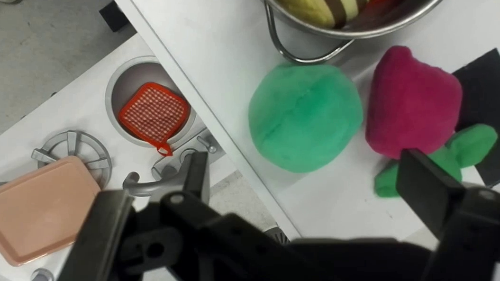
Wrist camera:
Does the green plush toy seen at (x=305, y=115) surpass 10 cm in width?
[1] Yes
[2] No
=> [2] No
